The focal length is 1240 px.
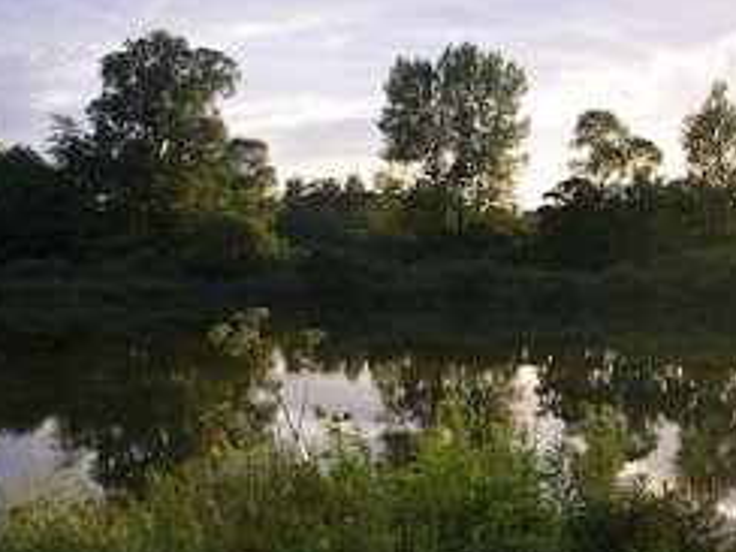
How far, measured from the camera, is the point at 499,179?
183ft

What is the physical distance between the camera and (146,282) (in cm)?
5051

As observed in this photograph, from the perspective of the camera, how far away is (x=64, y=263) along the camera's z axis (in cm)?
5073

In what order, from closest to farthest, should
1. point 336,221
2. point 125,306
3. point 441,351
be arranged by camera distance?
point 441,351, point 125,306, point 336,221

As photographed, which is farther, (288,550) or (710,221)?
(710,221)

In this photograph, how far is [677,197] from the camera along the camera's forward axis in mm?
53582

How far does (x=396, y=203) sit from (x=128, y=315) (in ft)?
53.0

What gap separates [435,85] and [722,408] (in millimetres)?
39391

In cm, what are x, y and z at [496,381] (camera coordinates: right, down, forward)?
(236, 194, 2261)

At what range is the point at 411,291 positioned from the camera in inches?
1987

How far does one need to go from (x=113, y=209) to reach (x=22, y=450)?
39172mm

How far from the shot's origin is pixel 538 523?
21.3ft

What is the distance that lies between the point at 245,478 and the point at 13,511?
1.06m

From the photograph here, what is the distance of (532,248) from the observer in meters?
53.8

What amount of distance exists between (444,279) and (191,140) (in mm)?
12674

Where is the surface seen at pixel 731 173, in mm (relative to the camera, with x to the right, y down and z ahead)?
(16300, -4661, 54382)

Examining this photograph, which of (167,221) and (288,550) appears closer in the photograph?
(288,550)

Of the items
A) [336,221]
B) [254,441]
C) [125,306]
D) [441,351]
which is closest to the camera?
[254,441]

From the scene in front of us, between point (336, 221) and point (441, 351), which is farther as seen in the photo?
point (336, 221)

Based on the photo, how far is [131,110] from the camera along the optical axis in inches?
2182

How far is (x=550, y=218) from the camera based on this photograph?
53.6m

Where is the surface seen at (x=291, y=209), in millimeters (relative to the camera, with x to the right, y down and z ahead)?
(-4484, -3974, 77942)

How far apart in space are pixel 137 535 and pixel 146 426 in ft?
39.0
